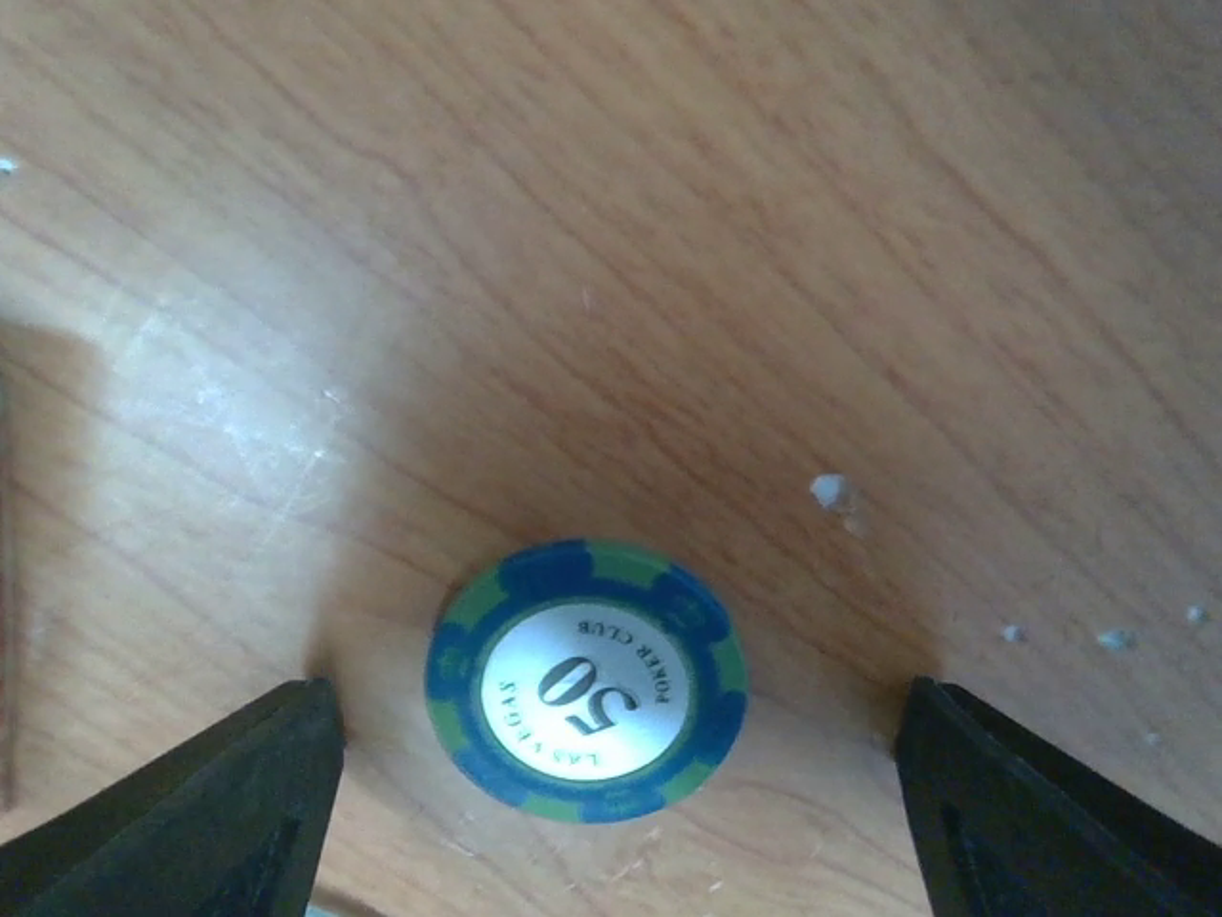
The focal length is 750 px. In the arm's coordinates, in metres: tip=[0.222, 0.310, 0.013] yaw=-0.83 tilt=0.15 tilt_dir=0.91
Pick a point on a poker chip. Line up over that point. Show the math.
Poker chip: pixel (587, 673)
Where the gripper would land: (620, 722)
Gap right in the image ≈ -0.004 m
Gap up in the image ≈ 0.008 m
Image right, in the arm's axes = (cos(yaw), sin(yaw)) = (cos(-0.83), sin(-0.83)) = (0.675, -0.738)
Image up, in the arm's axes = (-sin(yaw), cos(yaw)) = (0.738, 0.675)
Move = gap right × image right + gap up × image up = -0.004 × (0.675, -0.738) + 0.008 × (0.738, 0.675) = (0.003, 0.008) m
Target = tip + move = (0.222, 0.310) + (0.003, 0.008) = (0.225, 0.318) m
Distance to move = √(0.003² + 0.008²) = 0.009 m
Lined up to begin with (within 0.02 m)? 0.009 < 0.02, so yes
